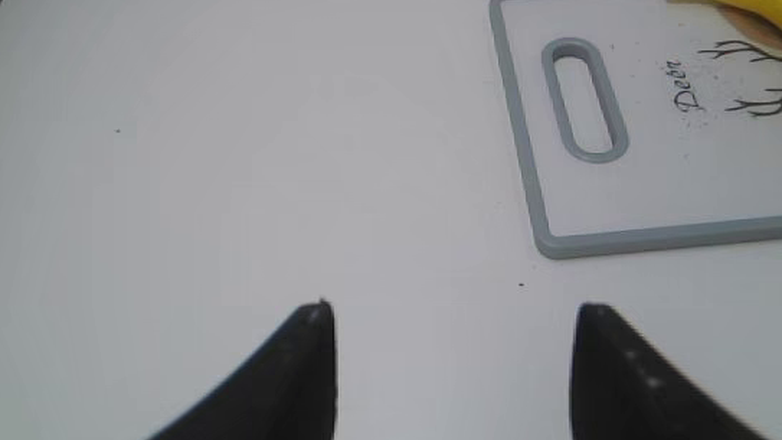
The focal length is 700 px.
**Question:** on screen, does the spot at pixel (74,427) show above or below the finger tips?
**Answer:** Below.

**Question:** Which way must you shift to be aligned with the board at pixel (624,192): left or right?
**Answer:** right

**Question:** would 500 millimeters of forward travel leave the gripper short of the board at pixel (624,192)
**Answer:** No.

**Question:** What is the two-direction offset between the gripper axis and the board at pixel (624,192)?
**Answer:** 101 millimeters to the right, 81 millimeters down.

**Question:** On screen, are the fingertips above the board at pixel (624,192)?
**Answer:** No.

